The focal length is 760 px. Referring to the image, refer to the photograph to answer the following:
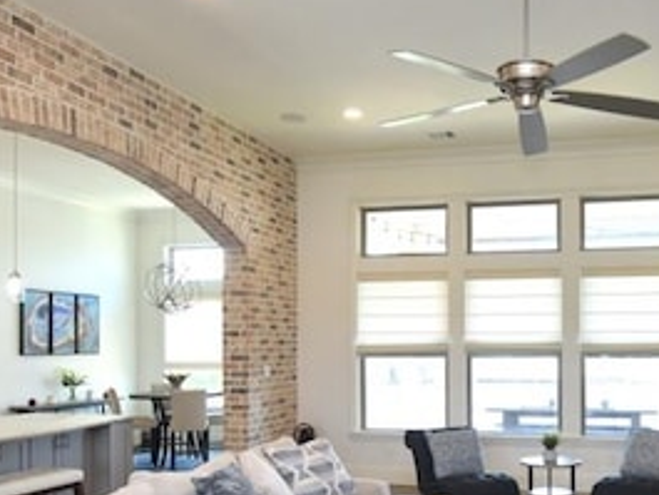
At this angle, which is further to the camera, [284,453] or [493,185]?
[493,185]

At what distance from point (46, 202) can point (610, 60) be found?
8196 millimetres

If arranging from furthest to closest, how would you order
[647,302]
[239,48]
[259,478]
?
[647,302] → [239,48] → [259,478]

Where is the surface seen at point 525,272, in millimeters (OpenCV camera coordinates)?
(1985, 252, 7461)

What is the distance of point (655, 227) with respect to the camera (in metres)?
7.07

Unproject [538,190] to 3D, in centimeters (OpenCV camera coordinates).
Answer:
(209, -56, 745)

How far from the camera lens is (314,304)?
8.21 m

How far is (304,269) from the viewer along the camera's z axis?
828cm

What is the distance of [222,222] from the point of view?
687cm

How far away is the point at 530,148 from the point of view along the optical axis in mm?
4355

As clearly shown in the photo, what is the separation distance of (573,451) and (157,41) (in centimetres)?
506

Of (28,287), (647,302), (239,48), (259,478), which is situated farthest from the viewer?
(28,287)

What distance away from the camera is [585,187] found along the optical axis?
7.26m

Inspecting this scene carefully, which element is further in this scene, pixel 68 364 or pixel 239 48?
pixel 68 364

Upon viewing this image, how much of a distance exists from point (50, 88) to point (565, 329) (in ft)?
15.8

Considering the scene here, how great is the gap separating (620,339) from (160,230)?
7098 millimetres

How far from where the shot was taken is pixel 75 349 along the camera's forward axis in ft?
33.8

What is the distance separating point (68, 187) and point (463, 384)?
533 centimetres

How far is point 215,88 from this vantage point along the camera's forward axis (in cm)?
624

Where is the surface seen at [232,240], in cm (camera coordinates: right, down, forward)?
(-83, -4, 715)

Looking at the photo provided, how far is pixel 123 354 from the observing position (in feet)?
37.3

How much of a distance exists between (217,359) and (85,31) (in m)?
6.72

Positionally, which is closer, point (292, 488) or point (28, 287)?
point (292, 488)
